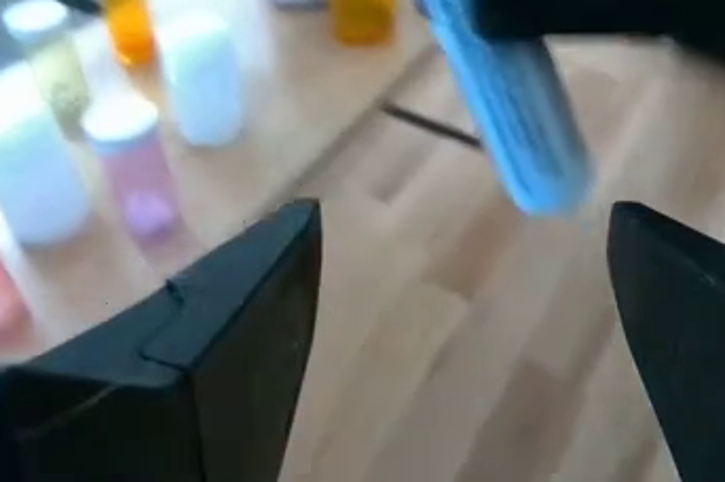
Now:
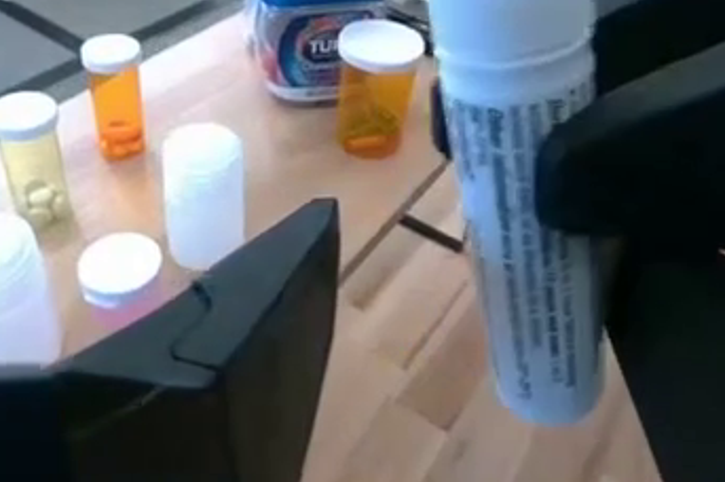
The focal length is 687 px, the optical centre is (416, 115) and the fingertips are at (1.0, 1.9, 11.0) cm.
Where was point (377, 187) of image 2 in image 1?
[370, 69]
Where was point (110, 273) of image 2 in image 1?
[112, 124]
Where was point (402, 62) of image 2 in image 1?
out of view
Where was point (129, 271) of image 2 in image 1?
[127, 122]
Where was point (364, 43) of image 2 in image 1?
out of view
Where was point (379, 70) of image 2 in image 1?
out of view
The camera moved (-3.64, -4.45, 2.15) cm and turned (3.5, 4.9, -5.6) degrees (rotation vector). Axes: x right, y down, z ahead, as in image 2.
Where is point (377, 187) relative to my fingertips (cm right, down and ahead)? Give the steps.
Match in image 1: (370, 69)
Lens distortion: small
With the camera's turn undone = (370, 69) rotated by (-3.5, -4.9, 5.6) degrees = (313, 104)
Disparity in y = 104 - 187 = -83 px
Pixels from centre = 104 - 115 = -11 px
Depth = (focal length * move down - pixels from centre * move ahead) / disparity = (687 * (-4.45) - (-11) * 2.15) / (-83) = (-3057.15 - (-23.65)) / (-83) = -3033.5 / (-83) = 36.5 cm
Right of the camera = (x - centre x) * depth / focal length = (377 - 416) * 36.5 / 687 = -2.1 cm
Down from the camera = (y - centre y) * depth / focal length = (187 - 115) * 36.5 / 687 = 3.8 cm
From the fingertips = (right, down, depth) - fingertips = (-2.1, 3.8, 36.5) - (1.0, 1.9, 11.0) = (-3.1, 1.9, 25.5) cm
Between the fingers? no
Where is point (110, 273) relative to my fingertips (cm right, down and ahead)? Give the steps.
Match in image 1: (112, 124)
Lens distortion: small
With the camera's turn undone = (112, 124) rotated by (-3.5, -4.9, 5.6) degrees = (37, 133)
Disparity in y = 133 - 273 = -140 px
Pixels from centre = 133 - 115 = 18 px
Depth = (focal length * move down - pixels from centre * move ahead) / disparity = (687 * (-4.45) - 18 * 2.15) / (-140) = (-3057.15 - 38.7) / (-140) = -3095.85 / (-140) = 22.1 cm
Right of the camera = (x - centre x) * depth / focal length = (110 - 416) * 22.1 / 687 = -9.8 cm
Down from the camera = (y - centre y) * depth / focal length = (273 - 115) * 22.1 / 687 = 5.1 cm
From the fingertips = (right, down, depth) - fingertips = (-9.8, 5.1, 22.1) - (1.0, 1.9, 11.0) = (-10.8, 3.2, 11.1) cm
Between the fingers? no
